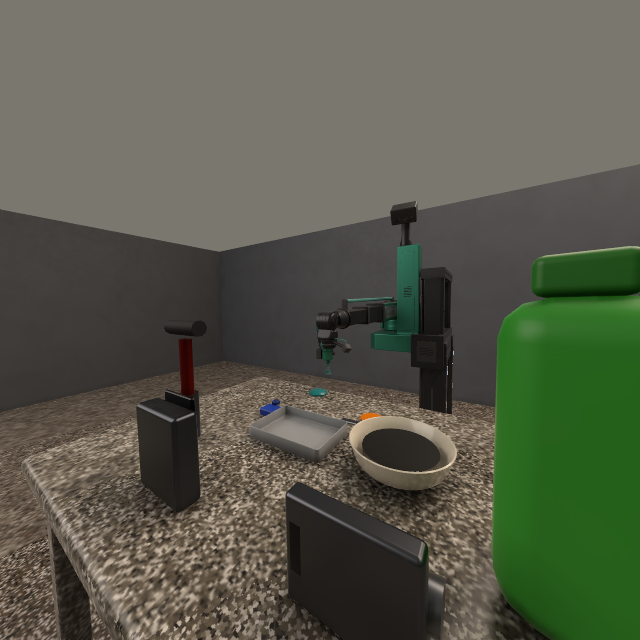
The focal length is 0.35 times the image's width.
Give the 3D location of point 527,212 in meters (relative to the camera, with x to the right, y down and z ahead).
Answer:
(1.996, -1.034, 2.368)

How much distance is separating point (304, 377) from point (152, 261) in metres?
3.032

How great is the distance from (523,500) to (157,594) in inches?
15.47

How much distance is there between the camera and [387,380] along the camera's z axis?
3.216 m

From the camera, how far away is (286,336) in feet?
13.451

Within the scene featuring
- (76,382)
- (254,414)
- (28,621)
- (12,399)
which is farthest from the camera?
(76,382)

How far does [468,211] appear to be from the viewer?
262.3 cm

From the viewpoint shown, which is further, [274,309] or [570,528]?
[274,309]

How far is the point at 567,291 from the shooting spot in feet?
0.717

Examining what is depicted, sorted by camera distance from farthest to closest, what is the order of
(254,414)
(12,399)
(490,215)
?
(12,399) > (490,215) > (254,414)

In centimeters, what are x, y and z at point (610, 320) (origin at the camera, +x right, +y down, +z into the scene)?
(21.6, 0.0, 18.3)

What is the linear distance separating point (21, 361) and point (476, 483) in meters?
4.383

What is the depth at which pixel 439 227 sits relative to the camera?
278.0cm

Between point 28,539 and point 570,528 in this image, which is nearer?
point 570,528

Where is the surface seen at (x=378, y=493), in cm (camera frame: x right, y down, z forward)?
(9.8, 29.0, 41.2)

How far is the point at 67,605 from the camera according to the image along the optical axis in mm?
540

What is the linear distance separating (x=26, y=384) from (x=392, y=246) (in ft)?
15.126

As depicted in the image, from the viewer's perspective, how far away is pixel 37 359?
2.909 m

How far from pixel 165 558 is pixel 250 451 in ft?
0.754

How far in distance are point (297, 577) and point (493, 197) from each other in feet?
10.640

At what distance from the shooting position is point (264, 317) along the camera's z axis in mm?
4346

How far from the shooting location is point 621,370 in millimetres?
176

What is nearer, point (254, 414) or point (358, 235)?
point (254, 414)
